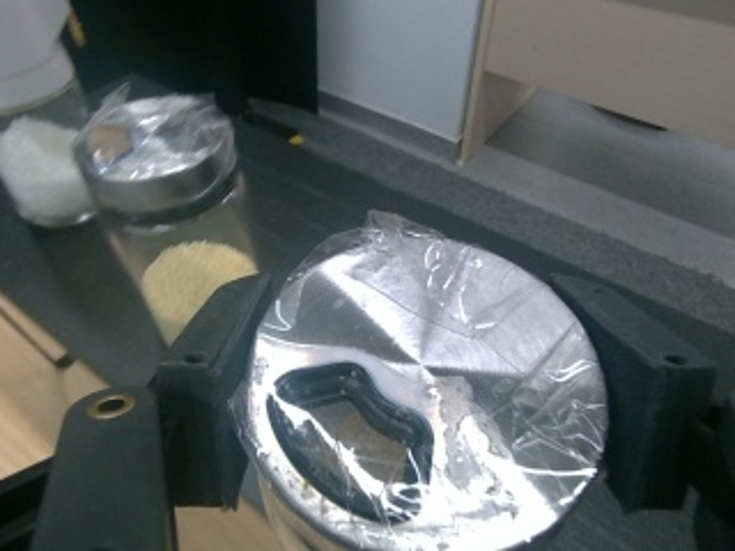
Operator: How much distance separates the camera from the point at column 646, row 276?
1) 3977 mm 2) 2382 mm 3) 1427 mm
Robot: 3
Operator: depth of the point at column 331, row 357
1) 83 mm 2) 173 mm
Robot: 1
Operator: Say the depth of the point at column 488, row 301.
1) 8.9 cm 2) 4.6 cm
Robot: 1
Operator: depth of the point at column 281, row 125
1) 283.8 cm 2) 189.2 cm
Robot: 2
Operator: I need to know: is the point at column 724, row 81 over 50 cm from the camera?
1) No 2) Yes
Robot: 2
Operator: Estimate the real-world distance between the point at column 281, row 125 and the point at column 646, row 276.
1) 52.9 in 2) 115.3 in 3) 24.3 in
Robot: 1
